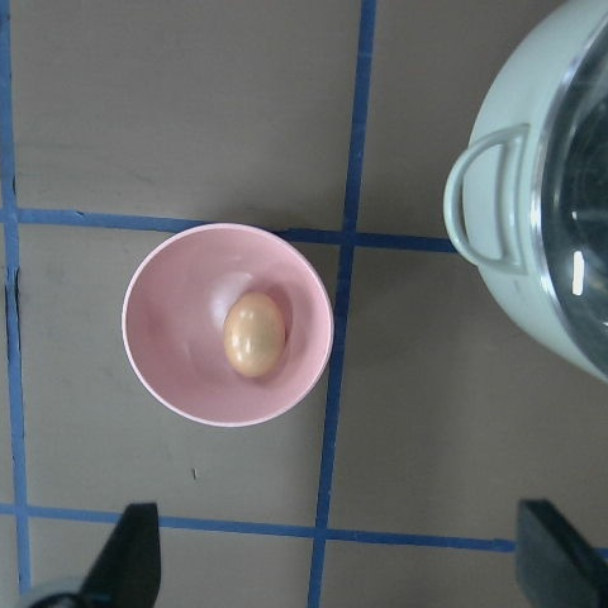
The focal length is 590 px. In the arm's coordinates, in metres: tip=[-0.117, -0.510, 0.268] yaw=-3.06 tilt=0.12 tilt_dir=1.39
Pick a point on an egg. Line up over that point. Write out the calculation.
Egg: pixel (256, 332)
Going straight down, the gripper lands at: (319, 319)
Error right in the image ≈ -0.041 m
Error up in the image ≈ -0.014 m
Image right, in the arm's axes = (cos(yaw), sin(yaw)) = (cos(-3.06), sin(-3.06)) = (-0.997, -0.082)
Image up, in the arm's axes = (-sin(yaw), cos(yaw)) = (0.082, -0.997)
Move = error right × image right + error up × image up = -0.041 × (-0.997, -0.082) + (-0.014) × (0.082, -0.997) = (0.040, 0.017) m
New position = tip + move = (-0.117, -0.510) + (0.040, 0.017) = (-0.077, -0.493) m
Distance to move = √(0.040² + 0.017²) = 0.043 m
Already lined up (within 0.02 m)? 0.043 ≥ 0.02, so no
